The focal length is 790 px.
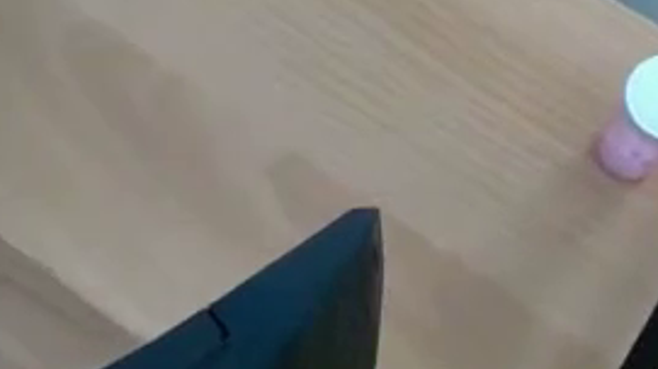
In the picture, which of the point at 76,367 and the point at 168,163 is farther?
the point at 76,367

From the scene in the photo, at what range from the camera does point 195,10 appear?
309 mm

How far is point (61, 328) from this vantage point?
445 millimetres

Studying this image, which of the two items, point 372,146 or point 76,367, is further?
point 76,367

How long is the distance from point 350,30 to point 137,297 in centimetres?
11.9

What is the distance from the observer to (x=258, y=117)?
29.5cm

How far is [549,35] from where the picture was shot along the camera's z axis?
285 millimetres

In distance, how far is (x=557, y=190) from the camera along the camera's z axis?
0.272 metres

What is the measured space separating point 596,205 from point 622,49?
0.200 feet

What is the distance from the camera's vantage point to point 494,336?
265 millimetres

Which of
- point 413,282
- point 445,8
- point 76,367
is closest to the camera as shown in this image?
point 413,282

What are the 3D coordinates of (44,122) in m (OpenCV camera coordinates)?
(-0.100, -0.023, 0.307)

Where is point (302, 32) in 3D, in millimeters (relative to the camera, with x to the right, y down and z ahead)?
(-9, -57, 301)

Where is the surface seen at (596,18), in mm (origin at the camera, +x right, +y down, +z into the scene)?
(101, -63, 284)

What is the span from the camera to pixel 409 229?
0.911 ft

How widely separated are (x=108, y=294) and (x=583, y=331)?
6.31 inches

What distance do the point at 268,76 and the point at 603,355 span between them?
0.155m

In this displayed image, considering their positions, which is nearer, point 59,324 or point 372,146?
point 372,146

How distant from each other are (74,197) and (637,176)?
0.198 m

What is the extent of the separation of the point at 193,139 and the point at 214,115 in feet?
0.038

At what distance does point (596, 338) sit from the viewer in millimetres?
259

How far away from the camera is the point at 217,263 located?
28.5 cm

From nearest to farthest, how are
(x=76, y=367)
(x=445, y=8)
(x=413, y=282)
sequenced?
(x=413, y=282), (x=445, y=8), (x=76, y=367)
